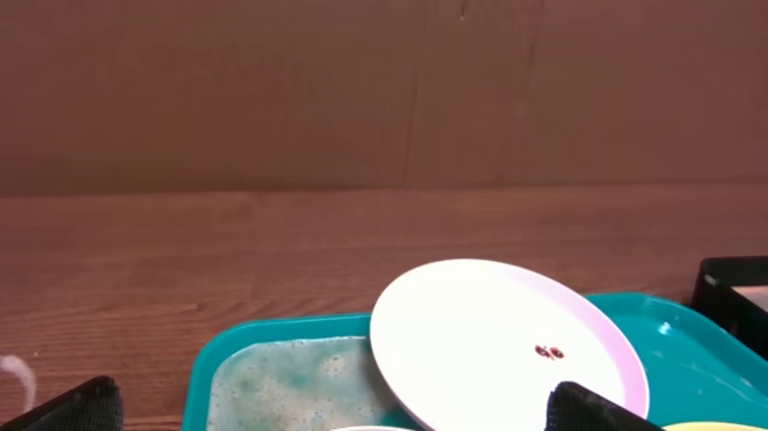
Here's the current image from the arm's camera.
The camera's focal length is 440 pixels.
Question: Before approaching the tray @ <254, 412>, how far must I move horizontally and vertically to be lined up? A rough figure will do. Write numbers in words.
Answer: five centimetres left, fifteen centimetres down

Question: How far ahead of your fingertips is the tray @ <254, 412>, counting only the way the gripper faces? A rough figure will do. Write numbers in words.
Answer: fourteen centimetres

